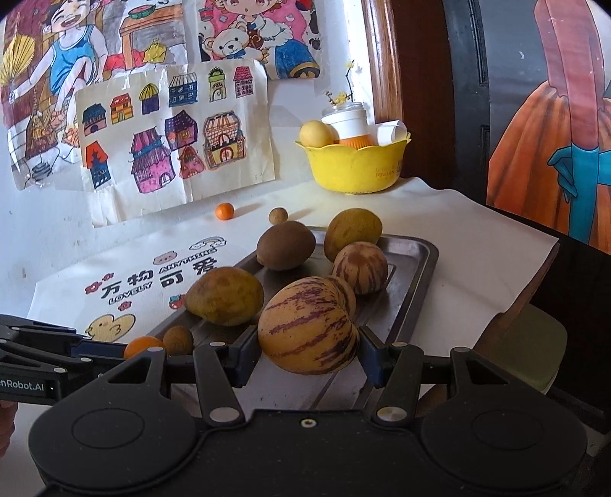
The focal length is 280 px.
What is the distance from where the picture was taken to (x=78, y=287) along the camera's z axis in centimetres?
33.4

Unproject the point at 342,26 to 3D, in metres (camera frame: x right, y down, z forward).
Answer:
(0.076, -0.535, 0.476)

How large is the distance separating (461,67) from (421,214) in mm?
462

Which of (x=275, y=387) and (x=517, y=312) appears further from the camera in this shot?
(x=517, y=312)

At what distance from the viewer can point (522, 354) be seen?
0.44m

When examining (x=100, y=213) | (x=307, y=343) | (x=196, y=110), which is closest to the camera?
(x=307, y=343)

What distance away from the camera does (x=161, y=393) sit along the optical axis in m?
0.06

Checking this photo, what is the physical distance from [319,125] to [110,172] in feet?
1.22

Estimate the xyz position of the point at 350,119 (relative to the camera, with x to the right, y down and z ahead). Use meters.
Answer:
(0.072, -0.248, 0.443)

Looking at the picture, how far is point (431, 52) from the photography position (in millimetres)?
477

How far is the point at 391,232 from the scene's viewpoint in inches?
14.46

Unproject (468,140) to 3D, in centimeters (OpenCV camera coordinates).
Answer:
(40.5, -31.2, 59.3)

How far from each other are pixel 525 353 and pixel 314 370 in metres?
0.56

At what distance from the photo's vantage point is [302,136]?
0.45 meters

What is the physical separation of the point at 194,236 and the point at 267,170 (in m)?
0.21

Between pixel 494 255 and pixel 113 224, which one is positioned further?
pixel 113 224

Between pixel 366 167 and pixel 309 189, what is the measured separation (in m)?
0.15

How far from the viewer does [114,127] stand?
357 millimetres

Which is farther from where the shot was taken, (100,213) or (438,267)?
(100,213)

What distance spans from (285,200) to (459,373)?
0.48 m

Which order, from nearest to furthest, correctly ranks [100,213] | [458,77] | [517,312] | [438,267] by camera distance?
1. [517,312]
2. [438,267]
3. [100,213]
4. [458,77]

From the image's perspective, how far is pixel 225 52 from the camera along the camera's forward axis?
1.323 feet

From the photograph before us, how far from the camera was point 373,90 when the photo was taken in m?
0.52
